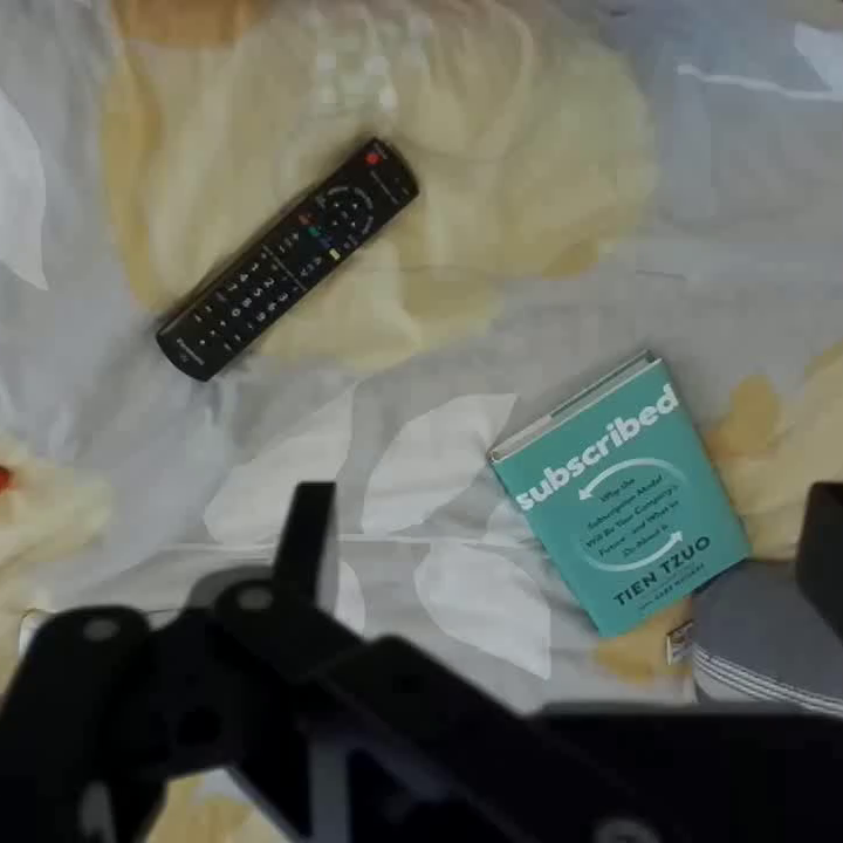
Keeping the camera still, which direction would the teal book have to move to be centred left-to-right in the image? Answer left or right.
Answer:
left
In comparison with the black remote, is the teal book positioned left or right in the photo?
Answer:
right
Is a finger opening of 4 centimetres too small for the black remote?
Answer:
yes
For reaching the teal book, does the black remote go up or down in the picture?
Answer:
down
